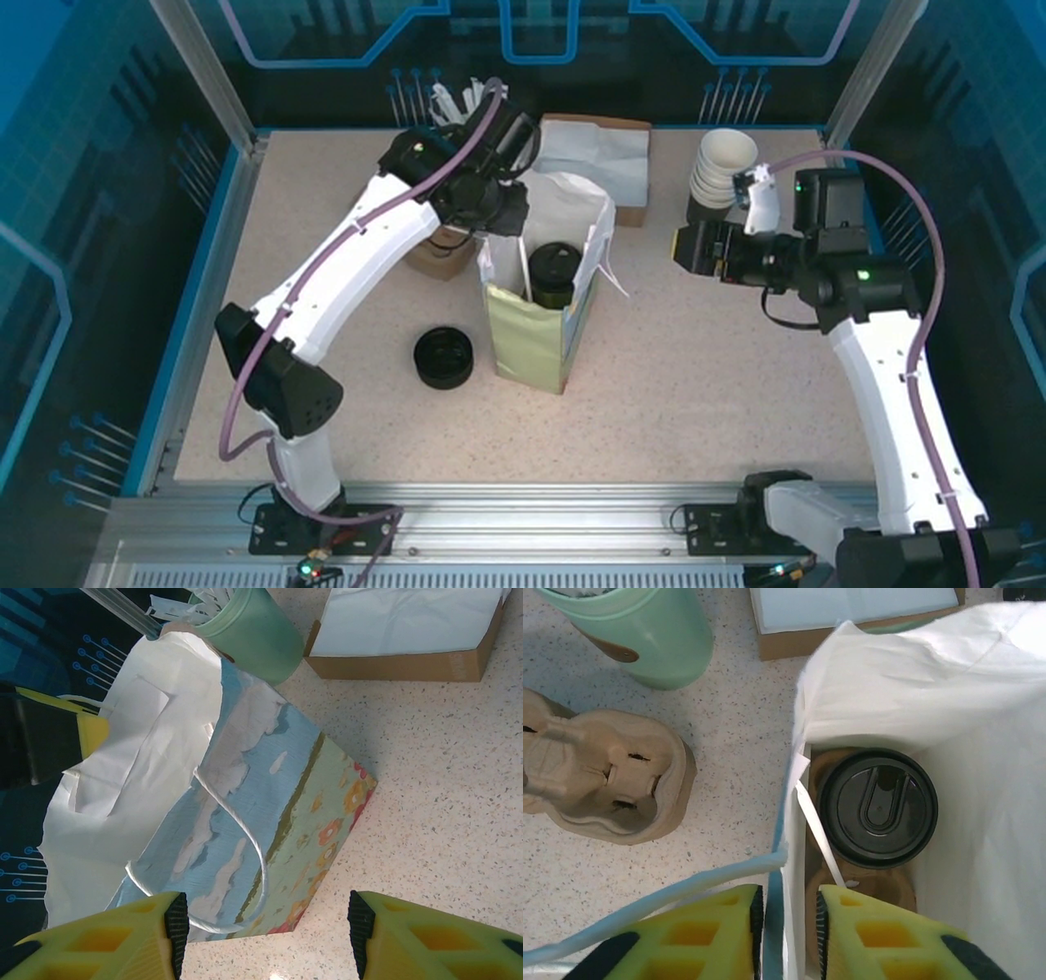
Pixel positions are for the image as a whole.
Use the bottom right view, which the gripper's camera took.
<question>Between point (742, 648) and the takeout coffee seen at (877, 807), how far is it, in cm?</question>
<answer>24.6</answer>
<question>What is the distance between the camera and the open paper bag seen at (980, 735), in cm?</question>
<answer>19.2</answer>
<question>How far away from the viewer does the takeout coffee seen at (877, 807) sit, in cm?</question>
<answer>22.0</answer>
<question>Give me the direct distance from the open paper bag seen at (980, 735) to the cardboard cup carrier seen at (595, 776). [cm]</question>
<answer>30.3</answer>
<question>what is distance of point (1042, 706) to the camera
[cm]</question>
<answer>14.7</answer>
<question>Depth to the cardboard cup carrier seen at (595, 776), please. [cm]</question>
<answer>28.3</answer>
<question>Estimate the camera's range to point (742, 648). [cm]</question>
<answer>36.0</answer>
